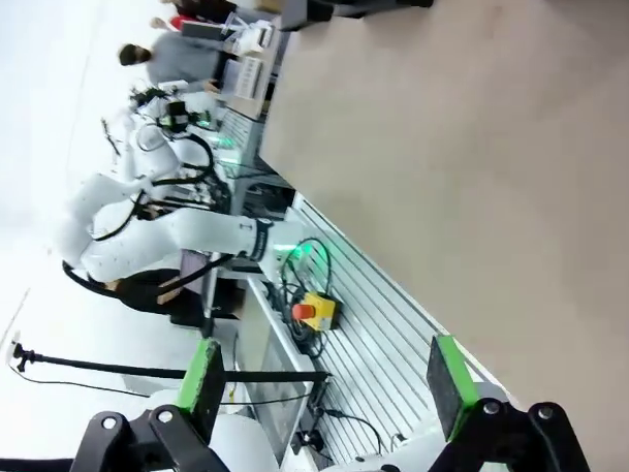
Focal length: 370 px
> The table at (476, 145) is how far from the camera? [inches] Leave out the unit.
15.3
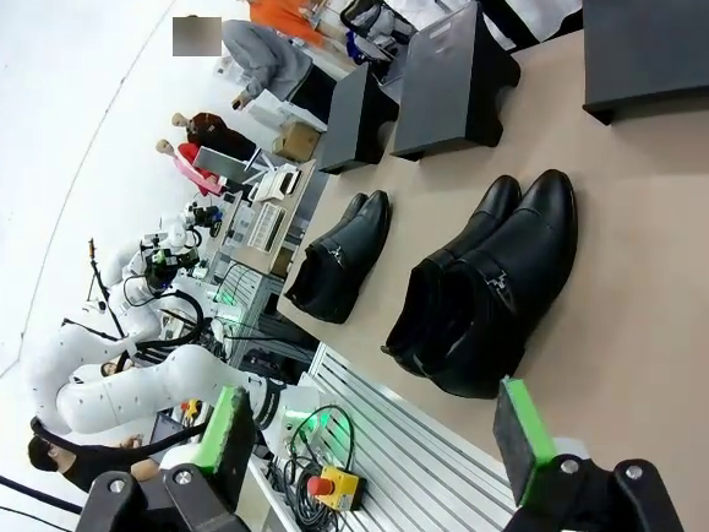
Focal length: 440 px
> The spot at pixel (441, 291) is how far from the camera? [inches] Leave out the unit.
18.4
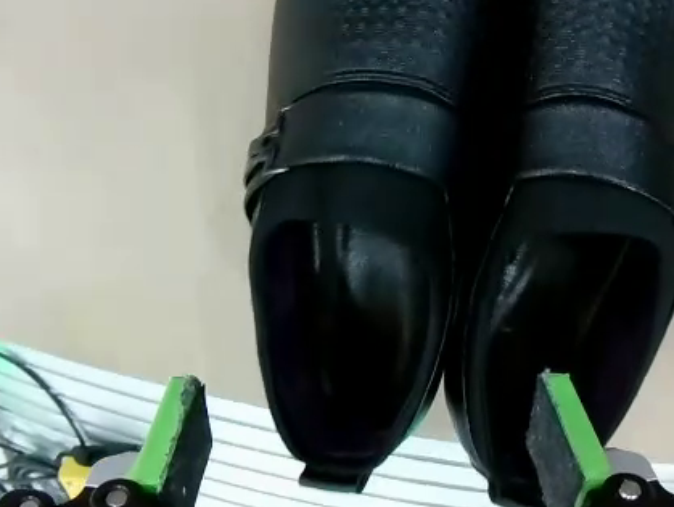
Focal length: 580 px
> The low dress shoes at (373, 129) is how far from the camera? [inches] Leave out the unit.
6.0
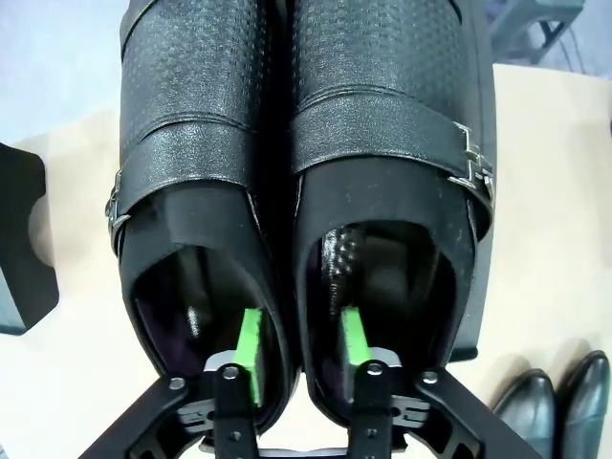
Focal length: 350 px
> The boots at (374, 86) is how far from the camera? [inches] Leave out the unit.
3.9
